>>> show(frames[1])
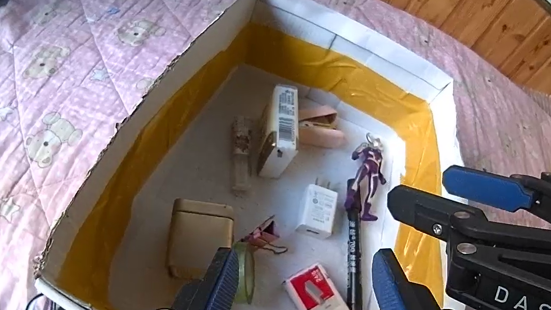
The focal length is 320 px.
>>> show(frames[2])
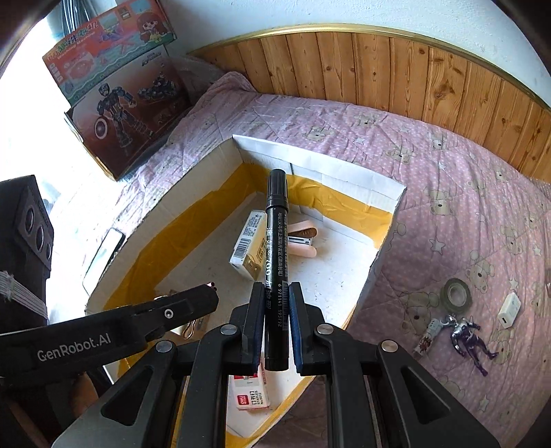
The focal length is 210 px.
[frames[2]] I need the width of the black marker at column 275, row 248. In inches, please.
0.5 inches
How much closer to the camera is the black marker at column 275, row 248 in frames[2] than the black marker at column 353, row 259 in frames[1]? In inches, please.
6.0 inches
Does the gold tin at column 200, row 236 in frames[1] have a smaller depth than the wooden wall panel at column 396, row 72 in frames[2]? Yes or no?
yes
